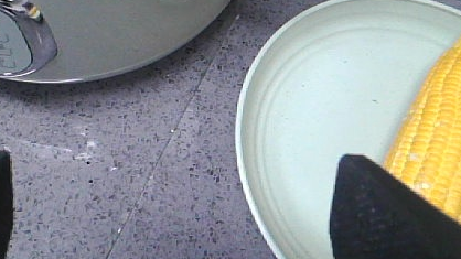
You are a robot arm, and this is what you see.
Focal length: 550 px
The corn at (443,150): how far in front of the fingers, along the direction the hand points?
I'd say 14 cm.
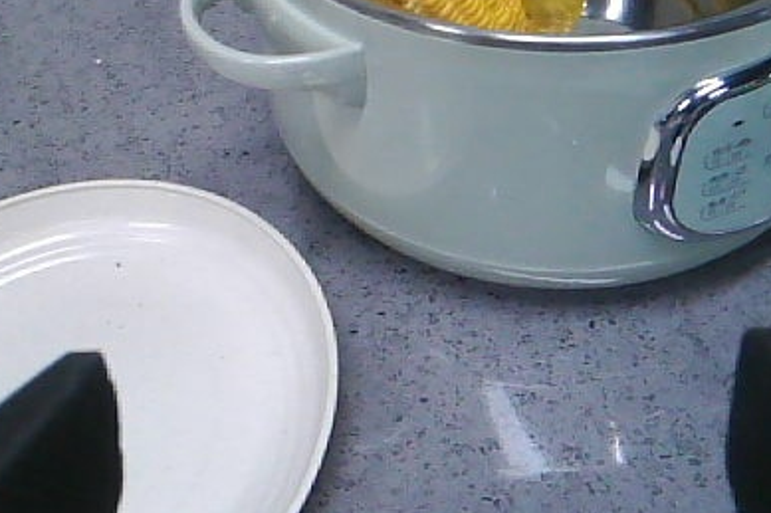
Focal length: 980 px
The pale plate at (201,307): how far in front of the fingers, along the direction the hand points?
I'd say 23 cm.
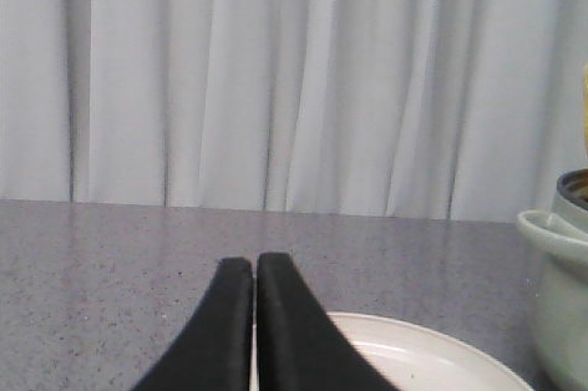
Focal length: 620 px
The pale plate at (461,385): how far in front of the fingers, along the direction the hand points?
I'd say 20 cm.
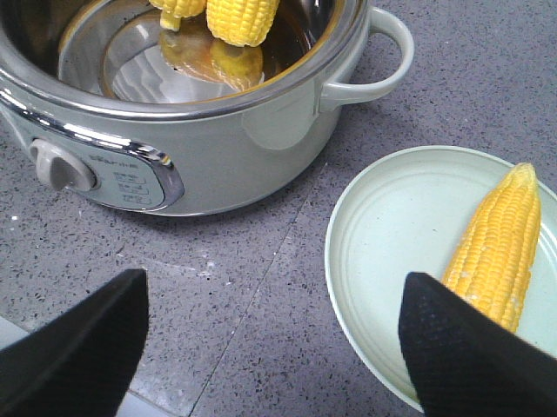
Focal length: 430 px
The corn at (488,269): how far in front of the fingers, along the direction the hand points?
I'd say 14 cm.
